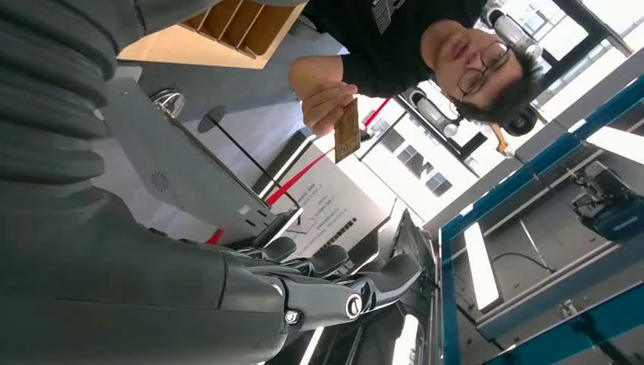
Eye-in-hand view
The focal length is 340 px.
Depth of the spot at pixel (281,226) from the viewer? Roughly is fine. 1.6 metres
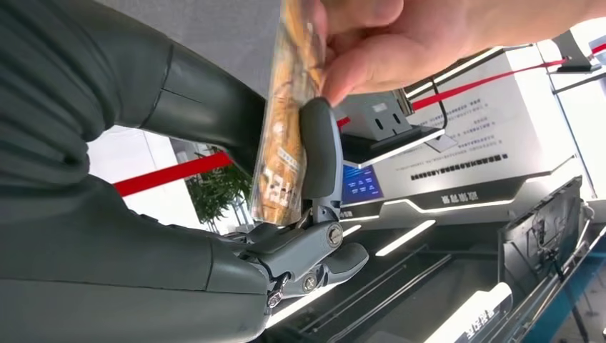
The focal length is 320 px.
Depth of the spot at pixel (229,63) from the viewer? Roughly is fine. 2.3 metres
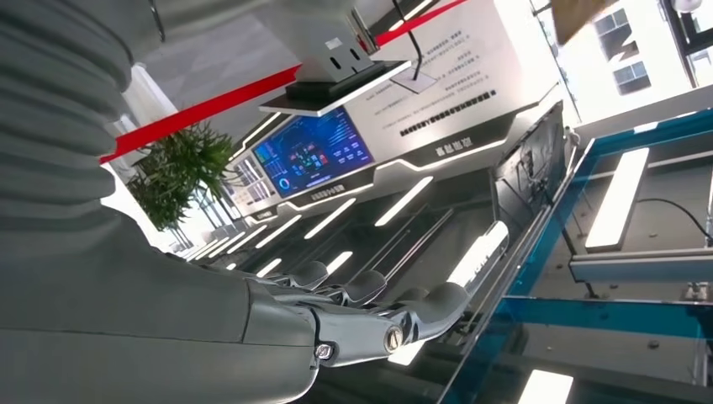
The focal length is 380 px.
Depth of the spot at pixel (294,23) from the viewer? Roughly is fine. 1.3 metres
